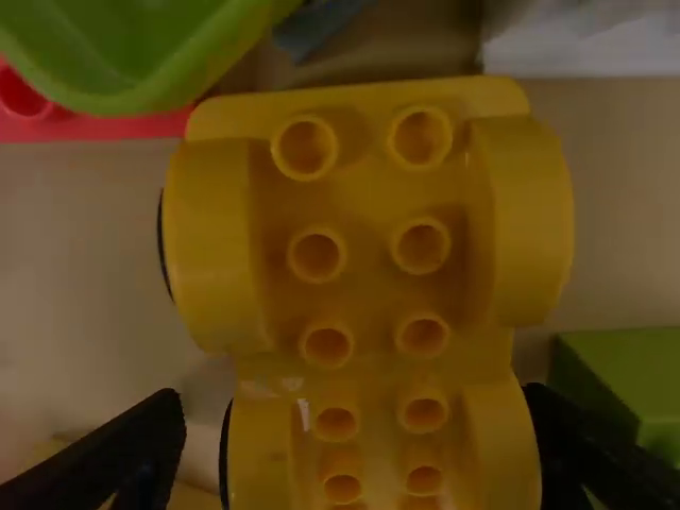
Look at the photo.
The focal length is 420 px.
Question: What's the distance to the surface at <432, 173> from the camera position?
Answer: Looks like 6.0 cm.

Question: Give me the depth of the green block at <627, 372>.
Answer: 8.1 cm or so.

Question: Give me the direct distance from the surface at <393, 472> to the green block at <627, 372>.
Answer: Best guess: 5.0 cm.

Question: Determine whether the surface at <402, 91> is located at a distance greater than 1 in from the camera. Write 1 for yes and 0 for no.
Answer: 1

